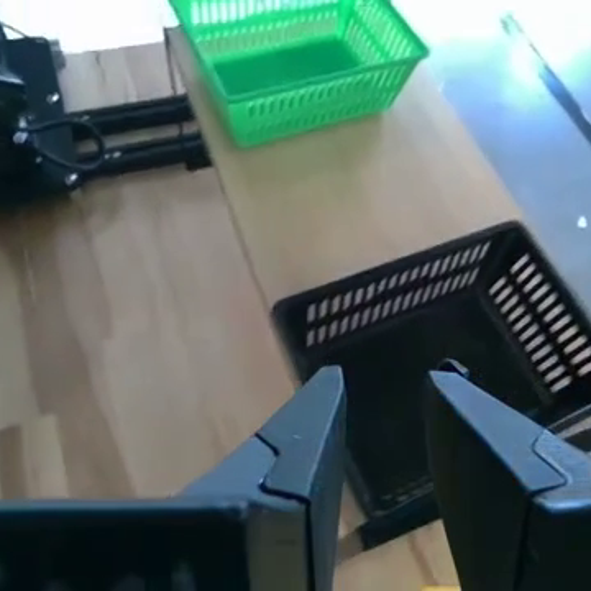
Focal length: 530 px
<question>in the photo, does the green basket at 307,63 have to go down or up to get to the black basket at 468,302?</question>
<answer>down</answer>
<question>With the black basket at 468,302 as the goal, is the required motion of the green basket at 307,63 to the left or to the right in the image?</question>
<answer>right</answer>
